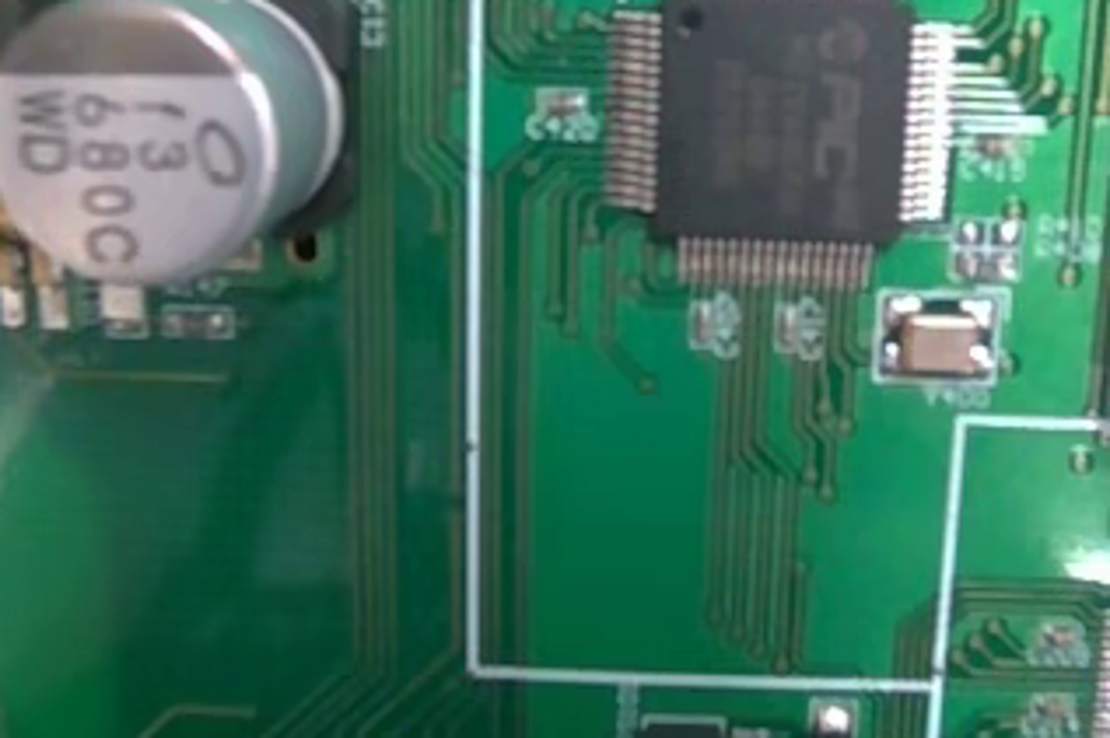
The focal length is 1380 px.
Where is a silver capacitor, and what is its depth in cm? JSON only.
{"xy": [113, 131], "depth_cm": 4.5}
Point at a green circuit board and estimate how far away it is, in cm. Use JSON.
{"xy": [765, 372], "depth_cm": 5.7}
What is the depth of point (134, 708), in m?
0.060
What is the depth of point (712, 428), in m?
0.058
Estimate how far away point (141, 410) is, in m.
0.057
